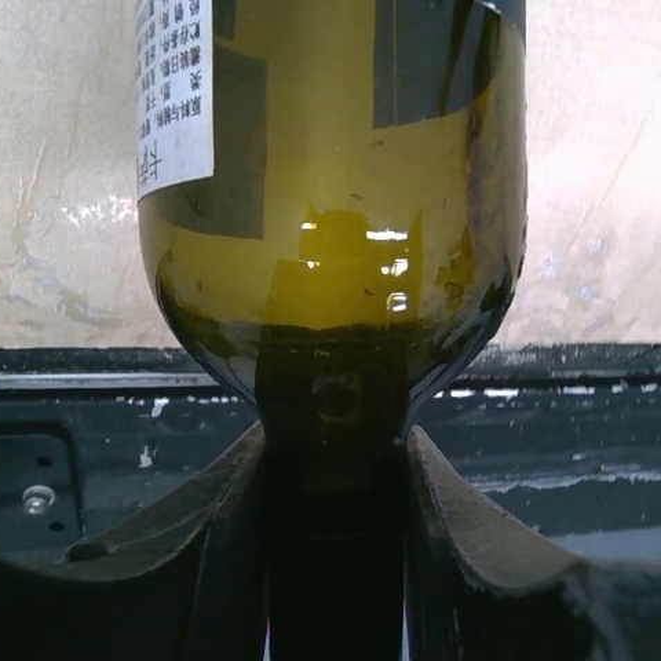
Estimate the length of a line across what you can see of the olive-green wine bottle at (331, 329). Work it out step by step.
Actual span ≈ 5.8 cm
Opposite edges: (171, 329), (496, 329)
Span in pixels = 496 - 171 = 325 px
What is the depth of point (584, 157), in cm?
25.3
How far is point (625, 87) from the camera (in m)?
0.240
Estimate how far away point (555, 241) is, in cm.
27.2
